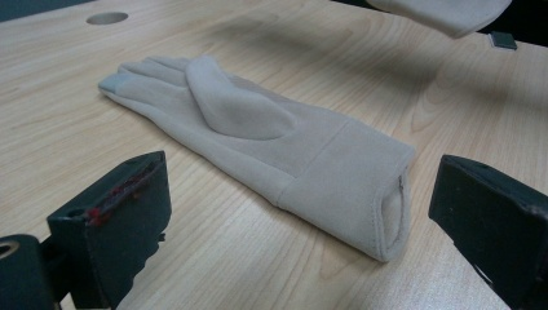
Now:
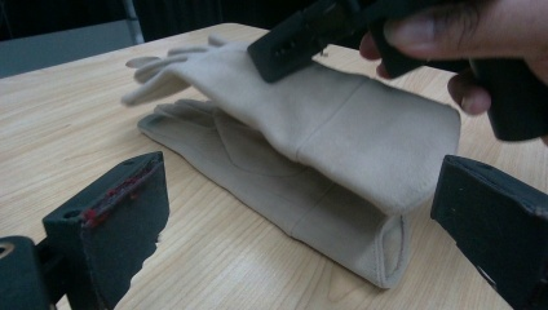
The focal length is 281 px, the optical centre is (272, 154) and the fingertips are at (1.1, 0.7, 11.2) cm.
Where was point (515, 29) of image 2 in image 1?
out of view
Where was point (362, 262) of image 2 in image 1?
[359, 233]
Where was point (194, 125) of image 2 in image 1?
[164, 86]
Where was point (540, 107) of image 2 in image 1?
out of view
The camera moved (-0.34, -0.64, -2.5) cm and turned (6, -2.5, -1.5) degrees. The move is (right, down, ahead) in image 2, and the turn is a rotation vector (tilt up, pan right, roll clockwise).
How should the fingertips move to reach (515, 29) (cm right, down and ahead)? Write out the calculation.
In image 1: out of view, so can't triangulate
Estimated depth ≈ 10.2 cm
Right of the camera = (x - centre x) · depth / focal length = (515 - 272) · 10.2 / 281 = 8.8 cm
Down from the camera = (y - centre y) · depth / focal length = (29 - 154) · 10.2 / 281 = -4.5 cm
From the fingertips = (right, down, depth) - fingertips = (8.8, -4.5, 10.2) - (1.1, 0.7, 11.2) = (7.7, -5.2, -1.0) cm
Between the fingers? no
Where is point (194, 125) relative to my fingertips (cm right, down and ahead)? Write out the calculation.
In image 1: (164, 86)
Lens distortion: small
Corrected for the turn = (164, 86) rotated by (-6, 2.5, 1.5) degrees = (181, 115)
Shift in x = 181 - 194 = -13 px
Pixels from centre = 181 - 272 = -91 px
Depth = (focal length · move right - pixels from centre · move ahead) / shift = (281 · (-0.34) - (-91) · (-2.5)) / (-13) = (-95.54 - 227.5) / (-13) = -323.04 / (-13) = 24.8 cm
Right of the camera = (x - centre x) · depth / focal length = (194 - 272) · 24.8 / 281 = -6.9 cm
Down from the camera = (y - centre y) · depth / focal length = (125 - 154) · 24.8 / 281 = -2.6 cm
From the fingertips = (right, down, depth) - fingertips = (-6.9, -2.6, 24.8) - (1.1, 0.7, 11.2) = (-8.0, -3.3, 13.6) cm
Between the fingers? no
